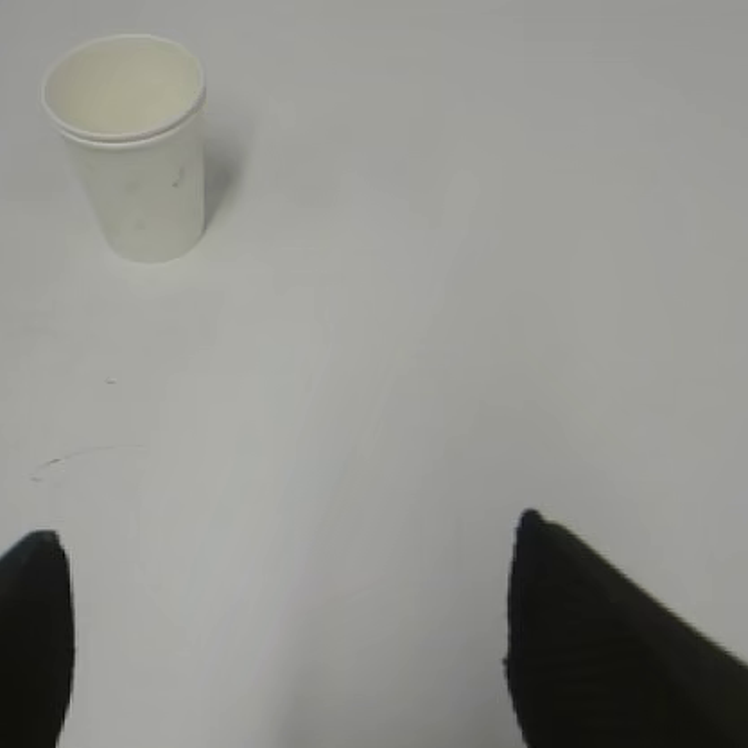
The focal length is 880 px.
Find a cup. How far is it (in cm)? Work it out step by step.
Pixel: (131, 149)
Endpoints: (99, 38), (195, 242)
Size in pixels = sqrt((195 - 99)^2 + (242 - 38)^2) = 225 px
Real size: about 10.5 cm
Distance from the camera = focal length * real size / size in pixels = 880 * 10.5 / 225 = 41.1 cm
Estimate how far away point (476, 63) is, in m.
0.548
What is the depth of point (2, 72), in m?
0.546
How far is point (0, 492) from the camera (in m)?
0.382
